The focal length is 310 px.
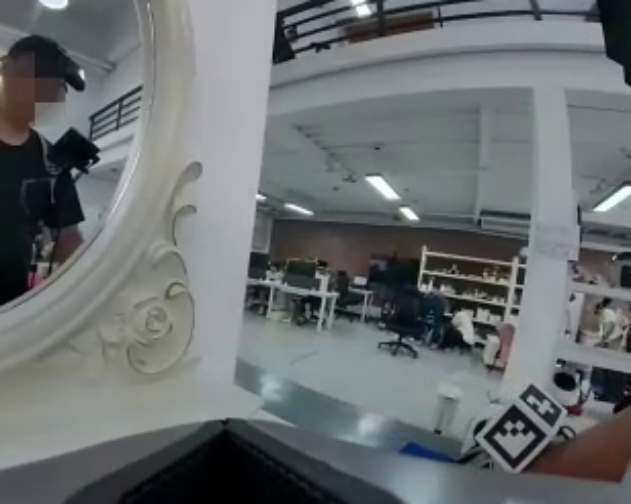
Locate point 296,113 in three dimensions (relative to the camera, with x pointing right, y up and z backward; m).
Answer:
(-0.144, 1.343, -2.925)

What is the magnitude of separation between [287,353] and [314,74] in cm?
302.0

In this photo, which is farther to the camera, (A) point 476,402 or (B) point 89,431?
(A) point 476,402

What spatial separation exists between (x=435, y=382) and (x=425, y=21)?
3770 mm

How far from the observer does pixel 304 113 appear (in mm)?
2942

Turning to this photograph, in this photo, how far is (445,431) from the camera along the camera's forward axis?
242.4 centimetres

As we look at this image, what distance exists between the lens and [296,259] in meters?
5.337

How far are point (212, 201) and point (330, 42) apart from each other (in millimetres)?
3049

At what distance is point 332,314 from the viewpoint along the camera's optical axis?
17.943 ft

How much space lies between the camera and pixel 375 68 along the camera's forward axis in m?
2.410

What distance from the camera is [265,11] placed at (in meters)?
0.594

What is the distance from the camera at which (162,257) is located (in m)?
0.365

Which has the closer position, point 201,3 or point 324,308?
point 201,3

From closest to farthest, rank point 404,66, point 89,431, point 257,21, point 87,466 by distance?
point 87,466
point 89,431
point 257,21
point 404,66

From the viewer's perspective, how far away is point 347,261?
220.39 inches

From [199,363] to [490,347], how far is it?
5.607 metres

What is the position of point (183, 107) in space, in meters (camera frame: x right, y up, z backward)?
(-0.168, 0.200, -0.372)

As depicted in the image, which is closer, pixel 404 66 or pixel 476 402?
pixel 404 66

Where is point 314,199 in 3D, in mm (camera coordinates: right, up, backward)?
(-3, 862, -5174)

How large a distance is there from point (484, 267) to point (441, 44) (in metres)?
4.396

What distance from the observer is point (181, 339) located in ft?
1.330

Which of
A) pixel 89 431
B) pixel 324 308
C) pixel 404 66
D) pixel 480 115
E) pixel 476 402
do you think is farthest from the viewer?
pixel 324 308

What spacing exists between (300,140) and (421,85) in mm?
1786
